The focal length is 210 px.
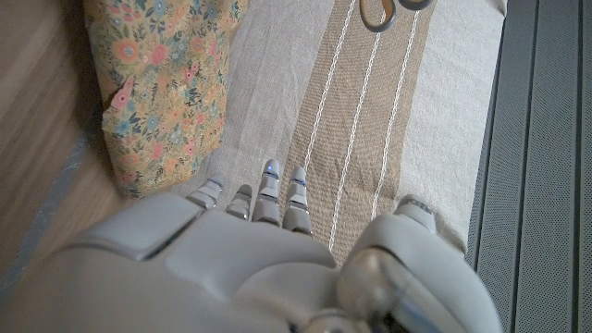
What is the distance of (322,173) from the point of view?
55.3cm

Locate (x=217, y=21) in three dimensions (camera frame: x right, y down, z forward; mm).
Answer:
(-122, -208, 305)

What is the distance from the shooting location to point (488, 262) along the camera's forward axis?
1.101 m

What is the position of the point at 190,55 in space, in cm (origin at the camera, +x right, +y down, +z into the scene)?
(-14.9, -14.9, 27.9)

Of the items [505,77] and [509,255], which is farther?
[505,77]

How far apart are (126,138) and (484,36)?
106.3 centimetres

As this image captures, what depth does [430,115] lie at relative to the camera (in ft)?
2.114

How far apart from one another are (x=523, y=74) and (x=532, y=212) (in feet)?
2.712

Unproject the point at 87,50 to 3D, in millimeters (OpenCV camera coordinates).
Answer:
(-206, -110, 199)

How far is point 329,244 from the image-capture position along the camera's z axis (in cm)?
53.3

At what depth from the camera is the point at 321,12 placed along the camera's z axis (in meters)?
0.618

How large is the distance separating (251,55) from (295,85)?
0.457 ft

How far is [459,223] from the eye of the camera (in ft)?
1.979

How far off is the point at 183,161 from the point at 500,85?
1.905 m

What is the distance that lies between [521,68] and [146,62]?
2000mm

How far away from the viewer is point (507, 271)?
105.5cm

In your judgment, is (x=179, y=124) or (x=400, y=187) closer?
(x=179, y=124)

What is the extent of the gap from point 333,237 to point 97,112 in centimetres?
49.1

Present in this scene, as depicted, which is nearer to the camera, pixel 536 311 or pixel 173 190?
pixel 173 190

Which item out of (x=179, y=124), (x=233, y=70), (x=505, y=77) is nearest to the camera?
(x=179, y=124)

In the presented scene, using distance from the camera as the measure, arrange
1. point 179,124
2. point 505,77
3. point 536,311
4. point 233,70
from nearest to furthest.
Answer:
1. point 179,124
2. point 233,70
3. point 536,311
4. point 505,77

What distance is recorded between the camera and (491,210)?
117.8 centimetres

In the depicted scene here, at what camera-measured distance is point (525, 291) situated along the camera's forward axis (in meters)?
1.008
